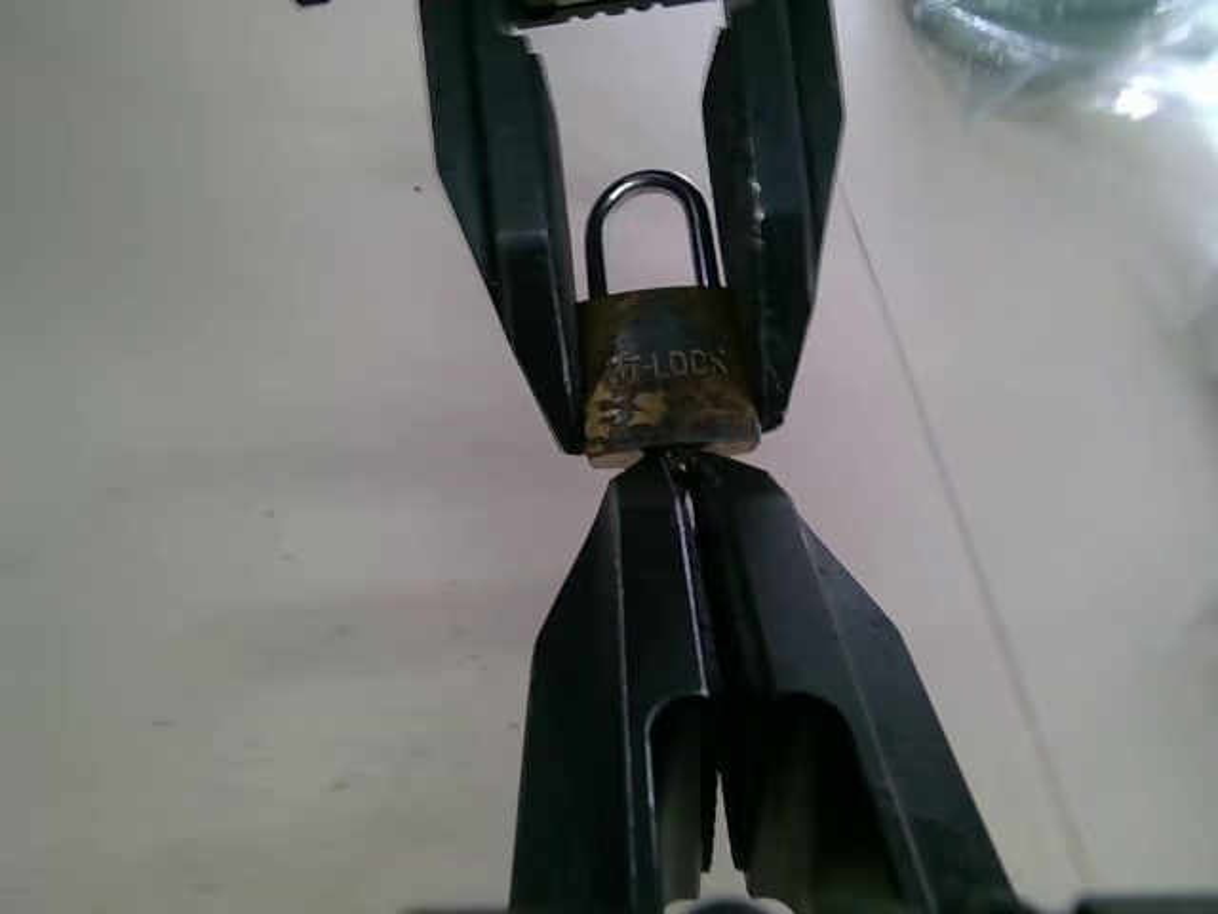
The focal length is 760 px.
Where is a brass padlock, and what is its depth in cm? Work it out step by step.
Position in the image: (667, 381)
Endpoints: (581, 325), (733, 308)
Apparent span = √((733 - 581)² + (325 - 308)²) = 153 px
True span ≈ 2.0 cm
Depth = focal length × true span / apparent span = 760 × 2.0 / 153 = 9.9 cm
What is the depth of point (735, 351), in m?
0.099
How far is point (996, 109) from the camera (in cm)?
38.8
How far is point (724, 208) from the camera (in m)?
0.101
